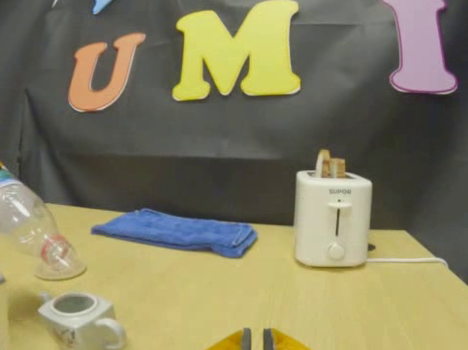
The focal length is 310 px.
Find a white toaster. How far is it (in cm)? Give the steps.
Location: (333, 199)
Edges: (294, 217), (369, 221)
Apparent size = sqrt((369 - 294)^2 + (221 - 217)^2) = 75 px
Physical size ≈ 12.4 cm
Depth = focal length * physical size / apparent size = 310 * 12.4 / 75 = 51.3 cm
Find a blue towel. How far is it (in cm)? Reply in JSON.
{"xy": [144, 225], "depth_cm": 64.5}
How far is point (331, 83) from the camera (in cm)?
62.9
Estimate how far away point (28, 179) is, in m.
0.942
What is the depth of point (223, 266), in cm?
50.0
